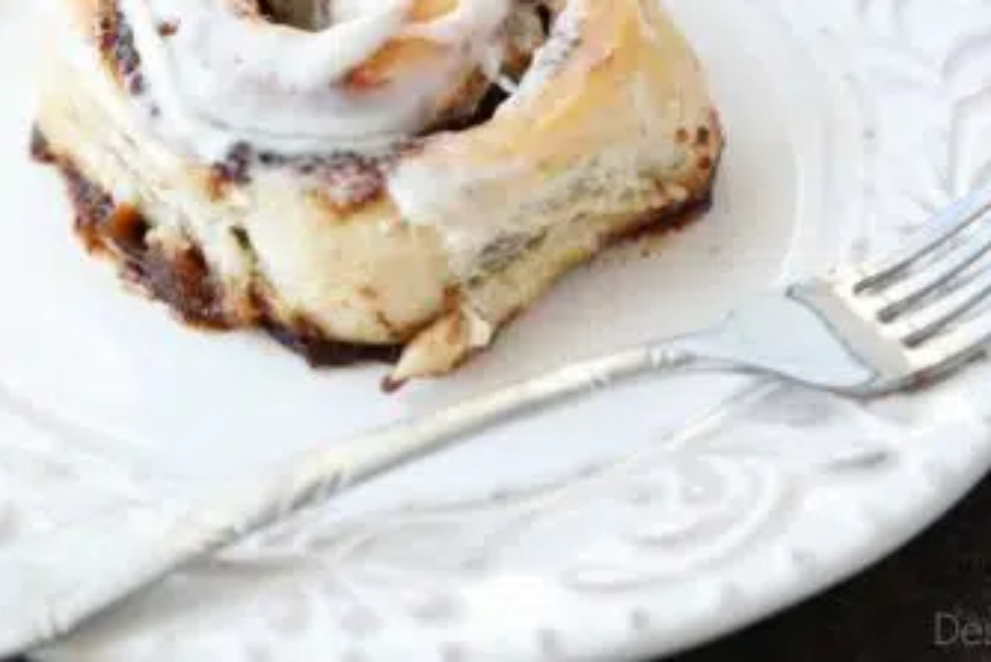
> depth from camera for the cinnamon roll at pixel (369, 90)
Depth: 49.7 cm.
